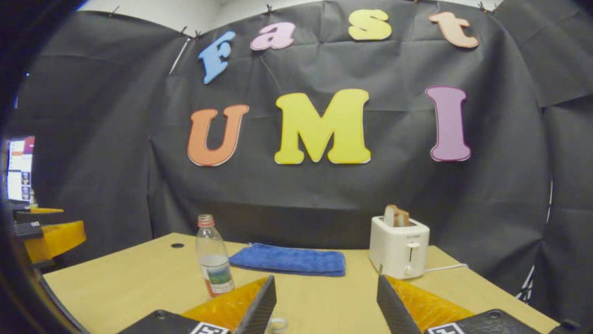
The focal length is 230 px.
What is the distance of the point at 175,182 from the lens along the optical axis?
98.5cm

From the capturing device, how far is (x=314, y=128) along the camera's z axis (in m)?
0.804

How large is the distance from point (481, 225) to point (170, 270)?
1.062 metres

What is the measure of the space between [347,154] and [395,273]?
0.467 meters

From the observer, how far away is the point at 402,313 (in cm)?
7.9

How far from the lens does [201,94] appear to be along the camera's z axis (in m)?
1.037

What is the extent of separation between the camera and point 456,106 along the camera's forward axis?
59.3 centimetres

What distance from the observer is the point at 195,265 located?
58.5 centimetres

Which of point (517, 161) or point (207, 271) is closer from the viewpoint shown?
point (207, 271)

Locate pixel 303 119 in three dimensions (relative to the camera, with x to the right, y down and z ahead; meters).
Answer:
(0.024, -0.207, 0.823)

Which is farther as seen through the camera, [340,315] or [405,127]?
[405,127]

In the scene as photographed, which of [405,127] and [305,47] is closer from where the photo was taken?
[405,127]

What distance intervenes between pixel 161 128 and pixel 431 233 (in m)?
1.431

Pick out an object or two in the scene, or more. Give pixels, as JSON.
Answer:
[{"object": "teapot", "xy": [274, 326]}]

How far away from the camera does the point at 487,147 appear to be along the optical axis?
21.82 inches

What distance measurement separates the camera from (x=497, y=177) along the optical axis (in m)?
0.533

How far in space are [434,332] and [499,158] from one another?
82.8cm

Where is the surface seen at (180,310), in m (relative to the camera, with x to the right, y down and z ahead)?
(-0.270, 0.336, 0.325)
